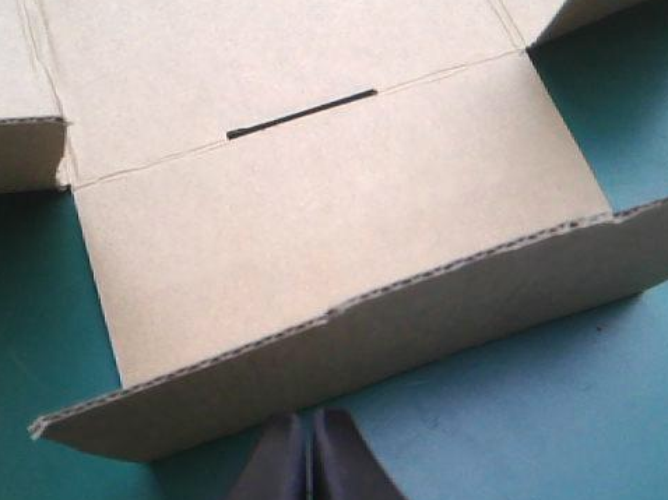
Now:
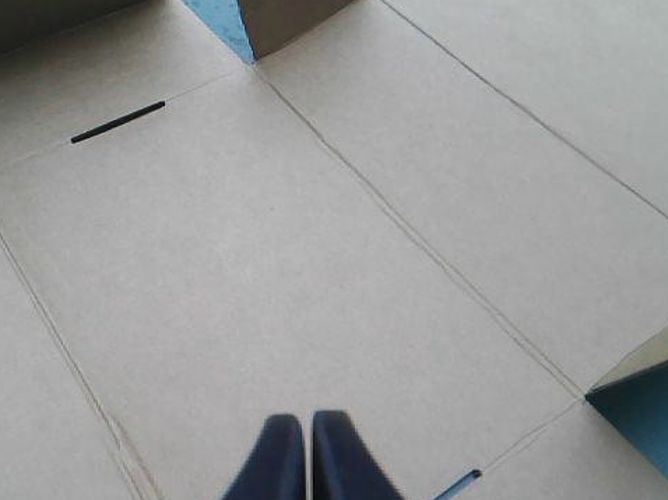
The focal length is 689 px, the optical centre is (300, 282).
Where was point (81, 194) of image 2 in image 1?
out of view
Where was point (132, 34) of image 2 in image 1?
out of view
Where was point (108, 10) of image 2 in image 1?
out of view
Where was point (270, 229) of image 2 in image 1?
out of view
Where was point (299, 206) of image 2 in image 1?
out of view
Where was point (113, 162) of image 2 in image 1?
out of view
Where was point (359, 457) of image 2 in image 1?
on the gripper
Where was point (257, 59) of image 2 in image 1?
out of view
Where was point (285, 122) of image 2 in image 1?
out of view
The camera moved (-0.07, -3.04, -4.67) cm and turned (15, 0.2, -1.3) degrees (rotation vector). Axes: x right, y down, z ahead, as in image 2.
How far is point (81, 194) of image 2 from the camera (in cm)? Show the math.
Match in image 1: out of view, so can't triangulate
Estimated depth ≈ 37.6 cm
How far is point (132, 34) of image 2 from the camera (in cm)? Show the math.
Match in image 1: out of view, so can't triangulate
Estimated depth ≈ 45.6 cm
